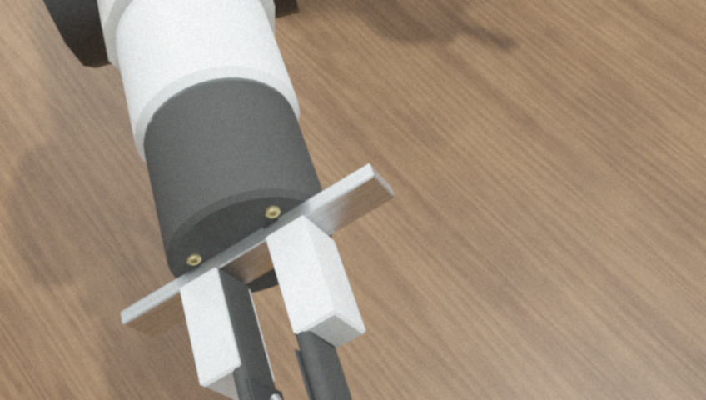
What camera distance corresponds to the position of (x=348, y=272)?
1.843 feet

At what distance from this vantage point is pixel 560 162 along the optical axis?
1.909 feet

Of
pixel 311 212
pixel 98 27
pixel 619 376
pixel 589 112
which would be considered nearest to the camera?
pixel 311 212

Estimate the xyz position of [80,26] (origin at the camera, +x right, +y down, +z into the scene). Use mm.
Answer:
(-124, -79, 395)

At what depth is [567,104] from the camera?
60.5 cm

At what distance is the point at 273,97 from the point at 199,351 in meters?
0.100

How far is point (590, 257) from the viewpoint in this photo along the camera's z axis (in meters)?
0.543

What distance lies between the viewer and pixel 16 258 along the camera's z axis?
60.4 cm

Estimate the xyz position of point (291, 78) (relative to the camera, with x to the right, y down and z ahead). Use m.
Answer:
(-0.046, -0.091, 0.652)

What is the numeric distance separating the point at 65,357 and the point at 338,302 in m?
0.339

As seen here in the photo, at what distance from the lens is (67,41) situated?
0.399 meters

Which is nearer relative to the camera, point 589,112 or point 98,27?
point 98,27

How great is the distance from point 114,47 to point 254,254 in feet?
0.432

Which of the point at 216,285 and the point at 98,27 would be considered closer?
the point at 216,285

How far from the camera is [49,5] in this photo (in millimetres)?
385

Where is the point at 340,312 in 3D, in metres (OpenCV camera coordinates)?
(-0.004, 0.036, 0.277)

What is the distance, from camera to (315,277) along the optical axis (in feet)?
0.927

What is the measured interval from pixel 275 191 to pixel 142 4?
114mm

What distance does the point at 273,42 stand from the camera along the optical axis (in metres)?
0.361

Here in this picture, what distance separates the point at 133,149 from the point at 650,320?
0.376 metres

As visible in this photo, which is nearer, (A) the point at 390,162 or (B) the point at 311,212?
(B) the point at 311,212

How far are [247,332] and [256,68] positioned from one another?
101 millimetres

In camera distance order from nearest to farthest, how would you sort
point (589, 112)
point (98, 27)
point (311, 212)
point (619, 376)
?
point (311, 212), point (98, 27), point (619, 376), point (589, 112)
